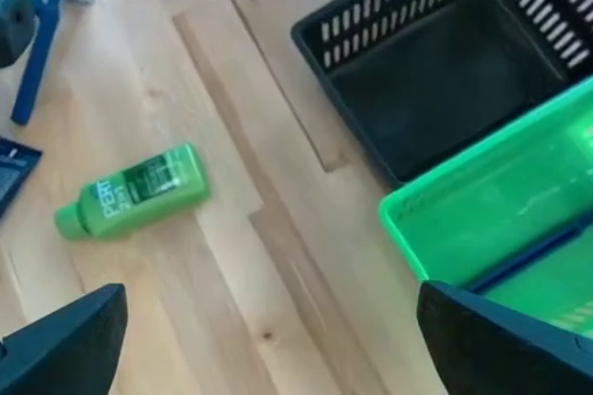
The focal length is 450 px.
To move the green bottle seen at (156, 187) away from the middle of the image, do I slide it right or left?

Left

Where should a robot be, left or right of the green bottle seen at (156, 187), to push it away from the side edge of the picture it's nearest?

Left

